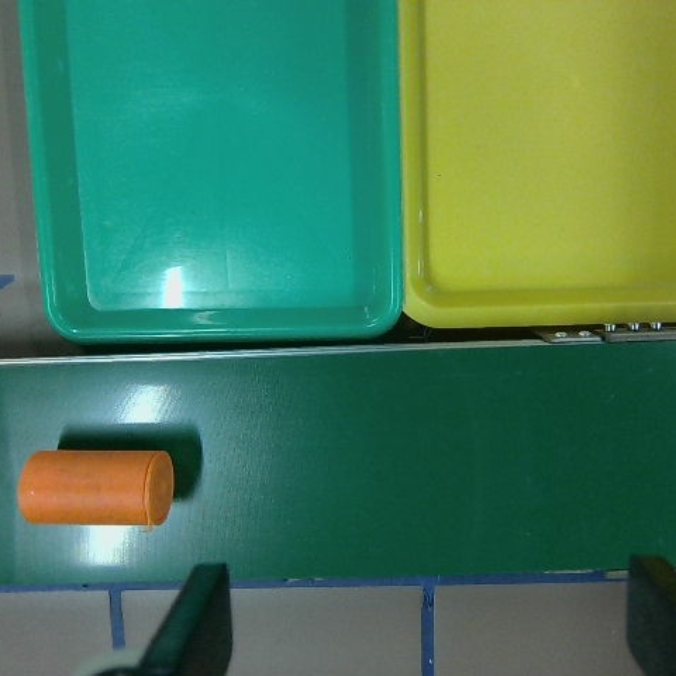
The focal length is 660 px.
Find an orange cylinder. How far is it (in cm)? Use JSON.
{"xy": [68, 486], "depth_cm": 40.3}
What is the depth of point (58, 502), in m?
0.403
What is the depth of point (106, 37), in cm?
45.5
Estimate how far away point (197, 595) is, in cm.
12.9
